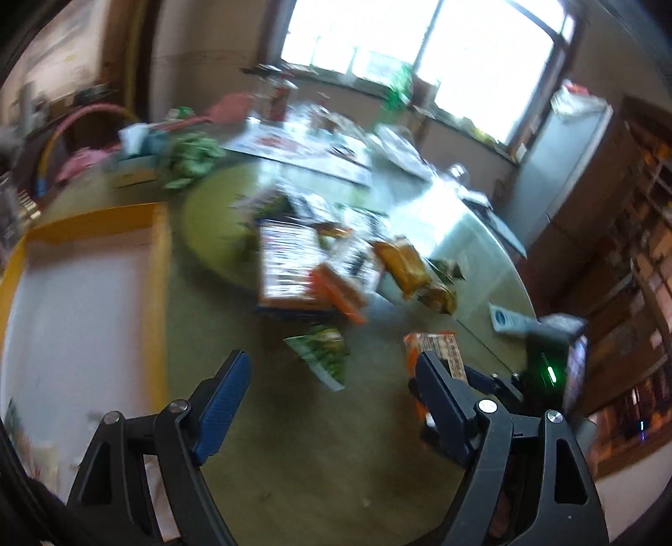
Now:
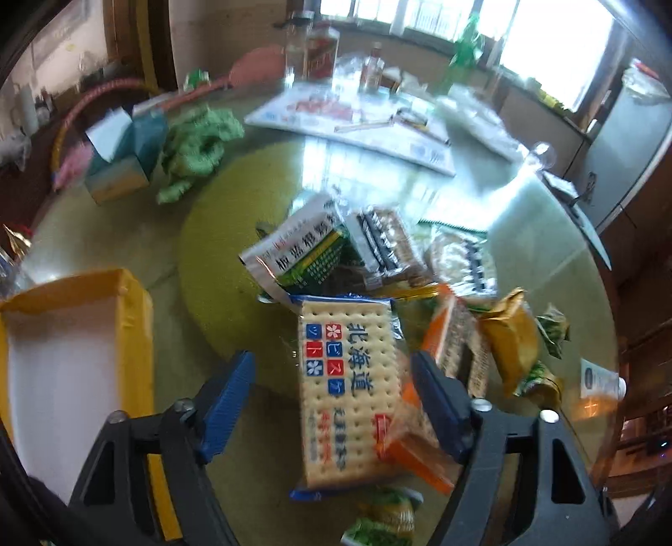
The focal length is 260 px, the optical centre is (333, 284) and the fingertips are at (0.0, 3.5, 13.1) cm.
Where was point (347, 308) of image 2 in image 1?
[287, 226]
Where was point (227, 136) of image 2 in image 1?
[215, 154]
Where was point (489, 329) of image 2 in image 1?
[382, 253]
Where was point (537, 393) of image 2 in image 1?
[433, 299]
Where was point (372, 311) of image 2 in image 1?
[302, 228]
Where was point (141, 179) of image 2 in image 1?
[151, 174]
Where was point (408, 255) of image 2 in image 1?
[328, 215]
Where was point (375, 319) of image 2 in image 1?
[304, 232]
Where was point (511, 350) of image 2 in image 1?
[400, 263]
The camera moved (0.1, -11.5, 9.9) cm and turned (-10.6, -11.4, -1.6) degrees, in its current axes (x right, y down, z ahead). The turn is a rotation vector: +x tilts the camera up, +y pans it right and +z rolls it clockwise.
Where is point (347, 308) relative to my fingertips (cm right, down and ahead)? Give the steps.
Match in image 1: (287, 226)
Lens distortion: small
Without the rotation = (287, 226) rotated by (10.6, 11.4, 1.6) degrees = (341, 173)
Disparity in y = 173 - 308 = -135 px
Pixels from centre = 173 - 284 = -111 px
Depth = (focal length · move down - pixels from centre · move ahead) / disparity = (260 · (-11.5) - (-111) · 9.9) / (-135) = (-2990 - (-1098.9)) / (-135) = -1891.1 / (-135) = 14.0 cm
Right of the camera = (x - centre x) · depth / focal length = (347 - 333) · 14.0 / 260 = 0.8 cm
Down from the camera = (y - centre y) · depth / focal length = (308 - 284) · 14.0 / 260 = 1.3 cm
From the fingertips = (right, down, depth) - fingertips = (0.8, 1.3, 14.0) - (0.0, 3.5, 13.1) = (0.8, -2.2, 0.9) cm
Is that point where the fingertips would close? no
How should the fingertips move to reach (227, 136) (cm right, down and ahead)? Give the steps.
Match in image 1: (215, 154)
Lens distortion: too large to triangulate
Depth by eye ≈ 24.6 cm
Right of the camera ≈ -12.2 cm
Down from the camera ≈ -17.0 cm
From the fingertips = (right, down, depth) - fingertips = (-12.2, -17.0, 24.6) - (0.0, 3.5, 13.1) = (-12.2, -20.5, 11.5) cm
Is that point where the fingertips would close? no
